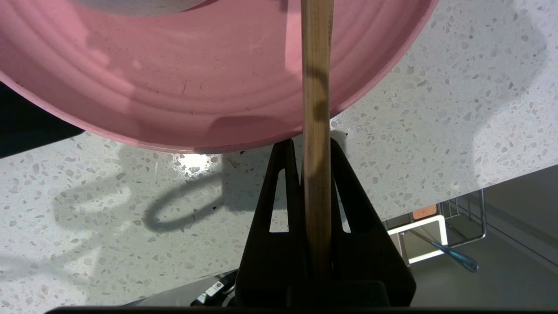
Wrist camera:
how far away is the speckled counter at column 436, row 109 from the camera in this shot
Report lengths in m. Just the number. 0.152
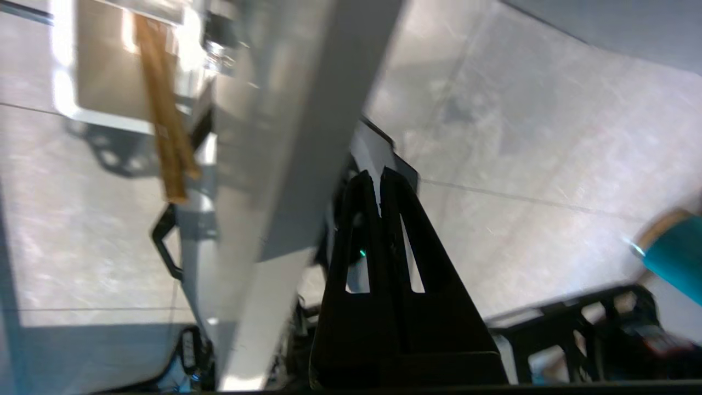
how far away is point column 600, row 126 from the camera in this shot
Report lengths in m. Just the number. 1.186
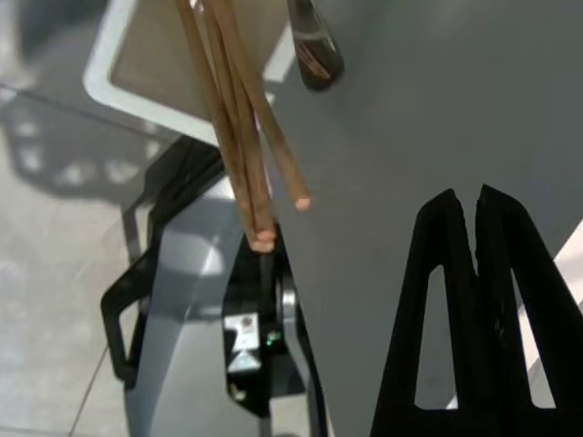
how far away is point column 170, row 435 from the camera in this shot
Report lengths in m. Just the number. 0.880
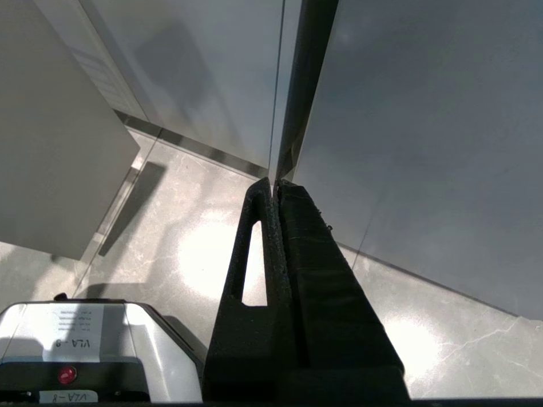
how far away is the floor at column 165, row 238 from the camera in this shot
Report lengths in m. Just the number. 0.862
